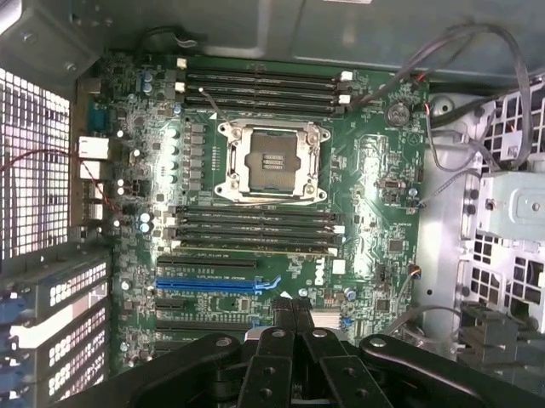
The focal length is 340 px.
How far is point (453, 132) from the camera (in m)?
0.334
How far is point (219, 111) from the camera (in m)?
0.302
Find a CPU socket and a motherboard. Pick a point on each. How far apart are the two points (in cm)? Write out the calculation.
CPU socket: pixel (273, 155), depth ≈ 30.7 cm
Motherboard: pixel (258, 187), depth ≈ 30.7 cm
Difference across the image ≈ 3.3 cm
Depth difference = 30.7 - 30.7 = 0.0 cm
Distance = √(difference across the image² + depth difference²) = √(3.3² + 0.0²) = 3.3 cm
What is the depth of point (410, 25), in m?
0.233
